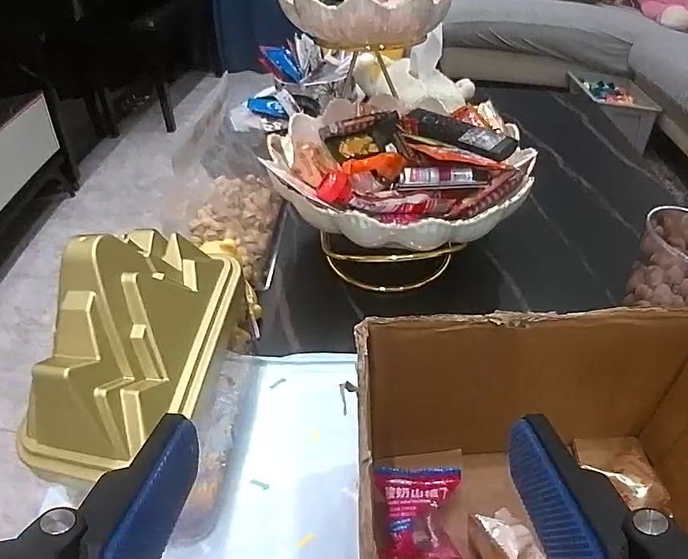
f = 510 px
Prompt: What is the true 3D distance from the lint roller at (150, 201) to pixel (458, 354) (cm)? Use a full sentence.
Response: I can't answer that: there isn't a lint roller in the photo.

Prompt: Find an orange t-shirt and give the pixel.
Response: This image doesn't seem to have an orange t-shirt in it.

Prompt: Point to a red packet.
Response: (419, 519)

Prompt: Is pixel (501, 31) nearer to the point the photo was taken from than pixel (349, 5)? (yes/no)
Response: No.

